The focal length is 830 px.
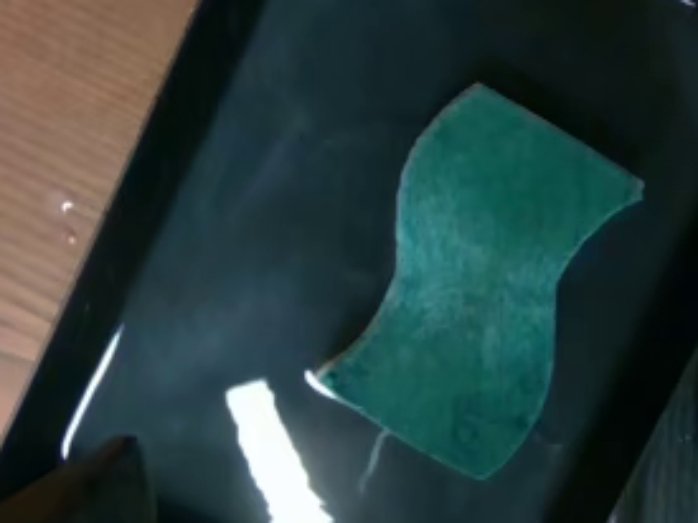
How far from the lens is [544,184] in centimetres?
25.9

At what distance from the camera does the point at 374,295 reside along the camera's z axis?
30.1 centimetres

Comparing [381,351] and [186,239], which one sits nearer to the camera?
[381,351]

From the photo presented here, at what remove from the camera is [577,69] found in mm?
280

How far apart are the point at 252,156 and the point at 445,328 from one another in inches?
3.63

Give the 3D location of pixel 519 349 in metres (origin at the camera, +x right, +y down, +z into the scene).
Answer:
(0.057, 0.029, 0.272)

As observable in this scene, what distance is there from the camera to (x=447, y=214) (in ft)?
0.868

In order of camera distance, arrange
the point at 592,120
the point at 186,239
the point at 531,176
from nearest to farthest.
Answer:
the point at 531,176, the point at 592,120, the point at 186,239

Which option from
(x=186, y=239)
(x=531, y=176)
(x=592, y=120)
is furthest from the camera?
(x=186, y=239)

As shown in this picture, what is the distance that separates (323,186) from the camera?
0.296 meters

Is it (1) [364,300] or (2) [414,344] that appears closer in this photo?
(2) [414,344]

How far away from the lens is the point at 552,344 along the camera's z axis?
27.7 centimetres

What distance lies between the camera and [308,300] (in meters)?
0.304

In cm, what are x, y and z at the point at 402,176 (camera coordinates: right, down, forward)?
(2.0, -3.0, 29.3)

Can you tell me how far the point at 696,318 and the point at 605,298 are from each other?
37 mm

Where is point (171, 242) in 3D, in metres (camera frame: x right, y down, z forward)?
(-0.062, -0.007, 0.305)

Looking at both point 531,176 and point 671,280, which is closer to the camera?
point 531,176

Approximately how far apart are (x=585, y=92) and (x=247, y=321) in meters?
0.146

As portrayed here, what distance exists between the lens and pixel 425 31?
283mm

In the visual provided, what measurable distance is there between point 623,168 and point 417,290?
0.284 feet

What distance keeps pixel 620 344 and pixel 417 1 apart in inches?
5.66

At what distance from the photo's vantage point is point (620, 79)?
0.279 m
